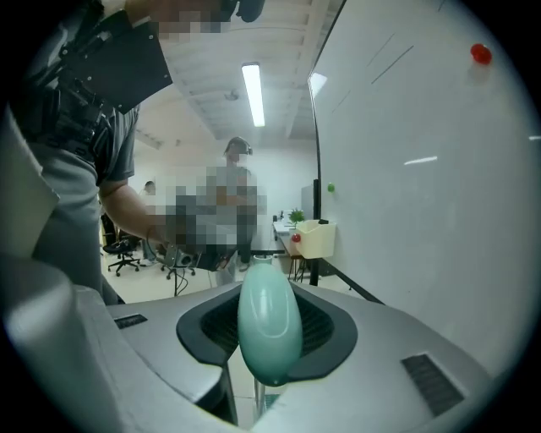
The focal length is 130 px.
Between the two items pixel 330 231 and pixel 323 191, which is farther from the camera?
pixel 323 191

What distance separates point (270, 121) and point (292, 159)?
110.6cm

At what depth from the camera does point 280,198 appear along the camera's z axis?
10.558 ft

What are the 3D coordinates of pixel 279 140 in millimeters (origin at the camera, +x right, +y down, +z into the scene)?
(271, -2013, 3162)

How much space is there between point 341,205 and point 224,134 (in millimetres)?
3879

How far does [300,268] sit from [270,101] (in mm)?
3286

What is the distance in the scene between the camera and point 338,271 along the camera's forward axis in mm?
389

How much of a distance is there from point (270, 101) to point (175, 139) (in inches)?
112.87

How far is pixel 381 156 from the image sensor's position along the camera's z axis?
0.227m

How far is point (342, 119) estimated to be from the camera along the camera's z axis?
34.0cm

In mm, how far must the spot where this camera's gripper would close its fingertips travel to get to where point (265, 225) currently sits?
3161

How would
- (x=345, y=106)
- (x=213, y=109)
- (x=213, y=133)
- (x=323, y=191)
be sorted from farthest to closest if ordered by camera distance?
1. (x=213, y=133)
2. (x=213, y=109)
3. (x=323, y=191)
4. (x=345, y=106)

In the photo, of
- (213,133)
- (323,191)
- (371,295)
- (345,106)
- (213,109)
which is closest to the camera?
(371,295)

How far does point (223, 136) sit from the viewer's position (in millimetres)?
3148

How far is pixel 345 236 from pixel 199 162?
12.624 ft

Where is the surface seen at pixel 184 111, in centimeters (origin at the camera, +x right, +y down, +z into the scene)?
(-187.3, -230.4, 204.2)

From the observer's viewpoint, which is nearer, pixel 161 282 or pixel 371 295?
pixel 371 295

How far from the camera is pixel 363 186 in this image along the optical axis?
295 millimetres

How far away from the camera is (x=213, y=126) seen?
279.6 centimetres

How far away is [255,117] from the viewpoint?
6.557ft

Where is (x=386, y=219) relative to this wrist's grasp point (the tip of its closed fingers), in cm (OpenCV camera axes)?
(27.0, -4.3, 12.1)

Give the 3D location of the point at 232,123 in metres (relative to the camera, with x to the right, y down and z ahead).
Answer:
(-0.921, -2.331, 2.754)

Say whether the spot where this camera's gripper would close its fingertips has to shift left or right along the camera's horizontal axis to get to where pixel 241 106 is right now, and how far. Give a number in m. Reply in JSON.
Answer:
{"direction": "left", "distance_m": 0.591}

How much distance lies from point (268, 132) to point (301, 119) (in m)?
0.958

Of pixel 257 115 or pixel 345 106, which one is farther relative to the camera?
pixel 257 115

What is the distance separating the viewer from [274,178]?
3198 millimetres

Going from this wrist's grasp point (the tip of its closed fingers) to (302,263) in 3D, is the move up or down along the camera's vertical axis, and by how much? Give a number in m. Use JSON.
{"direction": "down", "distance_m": 0.793}
